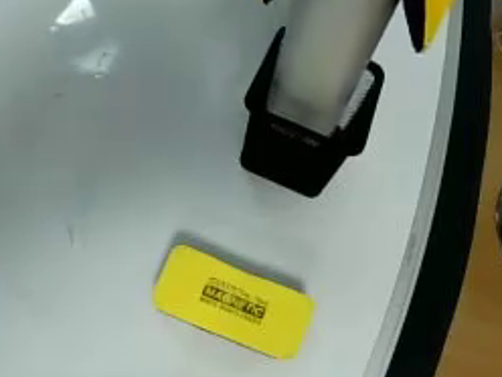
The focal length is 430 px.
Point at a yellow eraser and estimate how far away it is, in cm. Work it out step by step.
Position in the image: (262, 315)
Endpoints: (162, 274), (304, 332)
Span in pixels = √((304 − 162)² + (332 − 274)²) = 153 px
True span ≈ 10.8 cm
Depth = focal length × true span / span in pixels = 430 × 10.8 / 153 = 30.4 cm
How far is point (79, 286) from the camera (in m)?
0.32
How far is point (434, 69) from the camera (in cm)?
38.5
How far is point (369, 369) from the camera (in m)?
0.30
